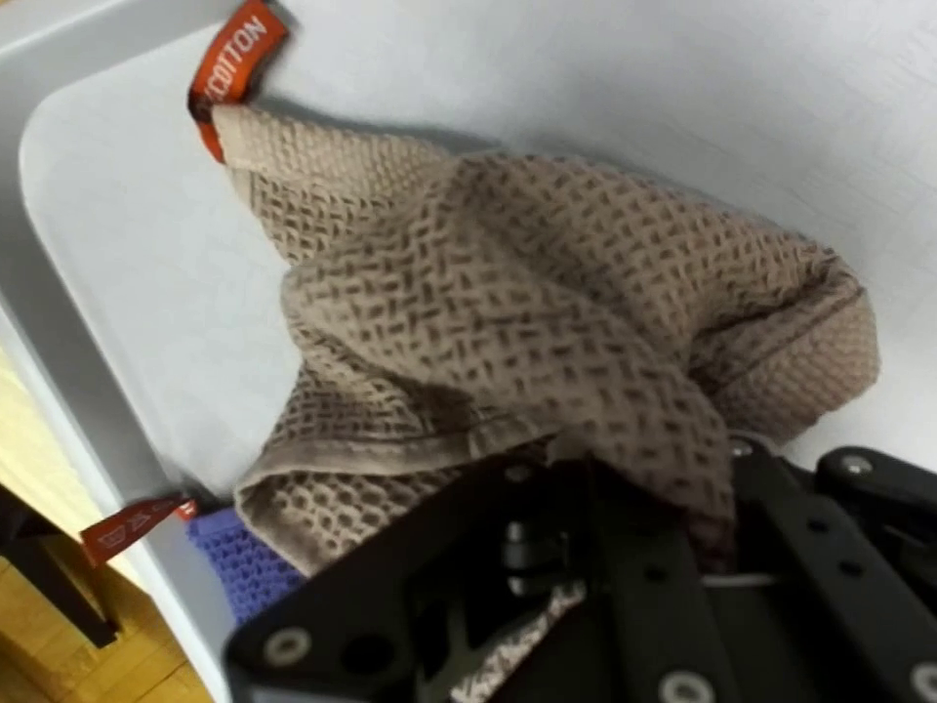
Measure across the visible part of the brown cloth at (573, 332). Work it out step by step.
Actual span: about 12.6 cm
Edges: (293, 339), (874, 325)
Apparent span = sqrt((874 - 293)^2 + (339 - 325)^2) = 581 px
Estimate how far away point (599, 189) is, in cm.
14.2
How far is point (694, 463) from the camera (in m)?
0.11
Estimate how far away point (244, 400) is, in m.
0.23
